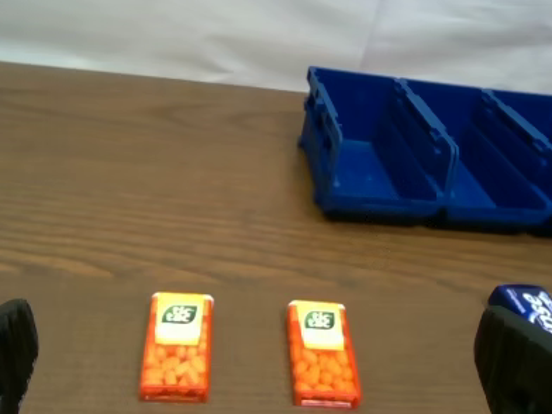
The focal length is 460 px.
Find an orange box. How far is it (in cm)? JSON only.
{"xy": [323, 361], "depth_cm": 26.6}
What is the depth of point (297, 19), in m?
0.562
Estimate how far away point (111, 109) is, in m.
0.514
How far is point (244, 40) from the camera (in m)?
0.575
